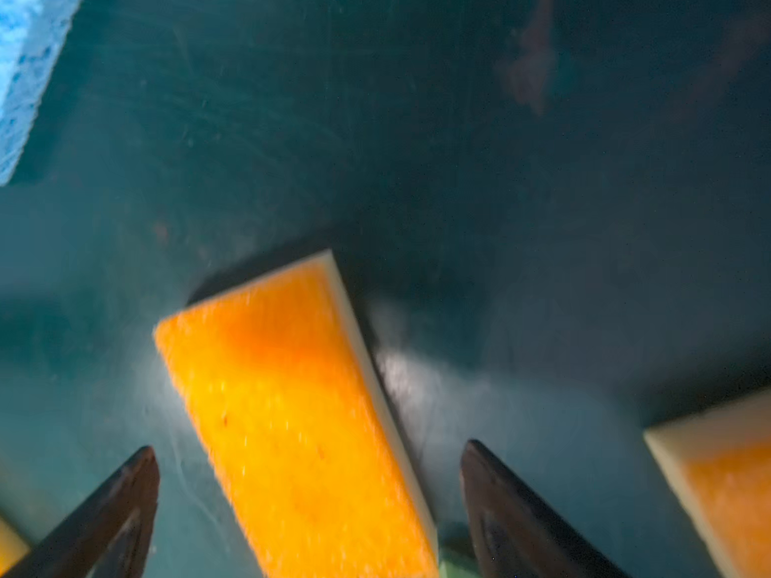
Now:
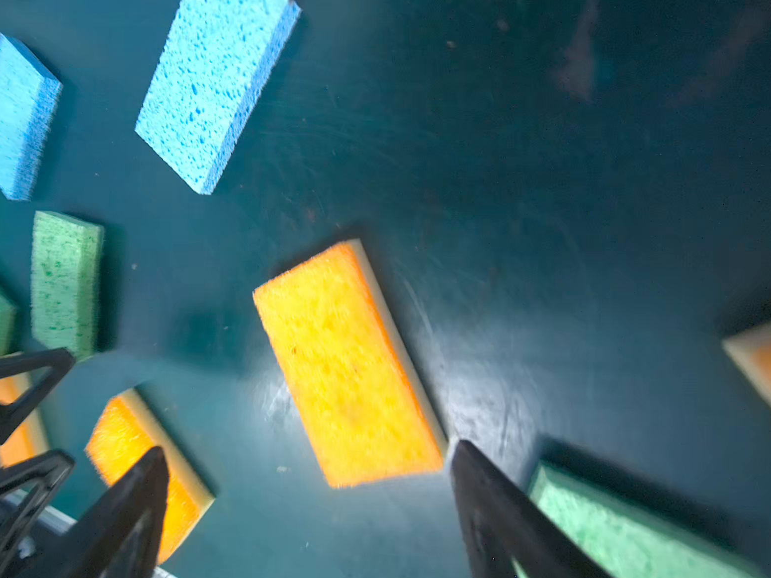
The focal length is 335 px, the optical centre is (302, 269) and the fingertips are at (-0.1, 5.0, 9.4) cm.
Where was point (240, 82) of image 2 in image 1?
[20, 1]
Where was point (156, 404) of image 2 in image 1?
out of view
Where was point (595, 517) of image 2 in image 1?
out of view
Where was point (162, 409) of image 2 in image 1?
out of view
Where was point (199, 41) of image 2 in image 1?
out of view
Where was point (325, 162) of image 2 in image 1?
[179, 156]
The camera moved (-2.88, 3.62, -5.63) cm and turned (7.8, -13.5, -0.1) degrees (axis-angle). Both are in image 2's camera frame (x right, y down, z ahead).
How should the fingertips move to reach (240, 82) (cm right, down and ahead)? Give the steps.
In image 1: (20, 1)
Lens distortion: small
Corrected for the turn = (20, 1) rotated by (-7.8, 13.5, 0.1) degrees = (151, 98)
Disparity in x = 151 - 240 = -89 px
Pixels from centre = 151 - 302 = -151 px
Depth = (focal length * move right - pixels from centre * move ahead) / disparity = (335 * (-2.88) - (-151) * (-5.63)) / (-89) = (-964.8 - 850.13) / (-89) = -1814.93 / (-89) = 20.4 cm
Right of the camera: about -3.8 cm
Down from the camera: about -10.6 cm
From the fingertips = (right, down, depth) - fingertips = (-3.8, -10.6, 20.4) - (-0.1, 5.0, 9.4) = (-3.7, -15.6, 11.0) cm
Would closing now pinch that exact spot? no
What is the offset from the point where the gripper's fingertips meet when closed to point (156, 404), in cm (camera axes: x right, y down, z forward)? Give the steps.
In image 1: out of view, so can't triangulate
Depth by eye: about 28.7 cm
Right of the camera: about -12.5 cm
Down from the camera: about 10.9 cm
From the fingertips = (right, down, depth) - fingertips = (-12.5, 10.9, 28.7) - (-0.1, 5.0, 9.4) = (-12.4, 5.9, 19.3) cm
Would closing now pinch that exact spot? no
